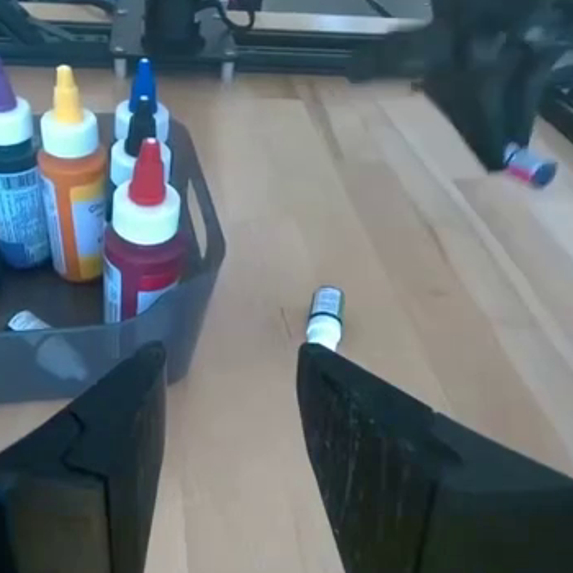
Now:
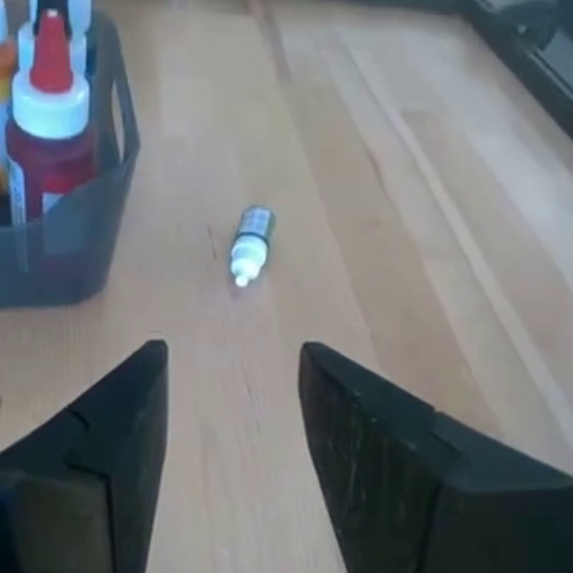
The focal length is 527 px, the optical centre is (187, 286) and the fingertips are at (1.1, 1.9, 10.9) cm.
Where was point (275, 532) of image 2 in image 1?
out of view
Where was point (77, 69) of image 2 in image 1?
[166, 180]
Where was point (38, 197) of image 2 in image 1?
[133, 296]
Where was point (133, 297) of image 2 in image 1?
[215, 380]
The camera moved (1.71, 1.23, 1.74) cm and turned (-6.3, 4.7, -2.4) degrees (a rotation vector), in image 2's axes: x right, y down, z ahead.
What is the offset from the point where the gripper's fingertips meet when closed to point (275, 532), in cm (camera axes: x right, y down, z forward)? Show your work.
Same point in image 1: out of view, so can't triangulate
Depth ≈ 19.6 cm
Right of the camera ≈ 3.3 cm
Down from the camera ≈ 9.3 cm
From the fingertips = (right, down, depth) - fingertips = (3.3, 9.3, 19.6) - (1.1, 1.9, 10.9) = (2.2, 7.4, 8.7) cm
If I closed now, would that point be between the fingertips? no
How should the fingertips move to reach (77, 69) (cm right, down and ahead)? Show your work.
Same point in image 1: (166, 180)
Lens distortion: small
Corrected for the turn = (166, 180) rotated by (6.3, -4.7, 2.4) degrees = (127, 115)
Parallax in x = 127 - 77 = 50 px
Pixels from centre = 127 - 187 = -60 px
Depth = (focal length × move right - pixels from centre × move ahead) / parallax = (527 × 1.71 - (-60) × 1.74) / 50 = (901.17 - (-104.4)) / 50 = 1005.57 / 50 = 20.1 cm
Right of the camera = (x - centre x) × depth / focal length = (77 - 187) × 20.1 / 527 = -4.2 cm
Down from the camera = (y - centre y) × depth / focal length = (69 - 286) × 20.1 / 527 = -8.3 cm
From the fingertips = (right, down, depth) - fingertips = (-4.2, -8.3, 20.1) - (1.1, 1.9, 10.9) = (-5.3, -10.2, 9.2) cm
If I closed now, would that point be between the fingertips? no
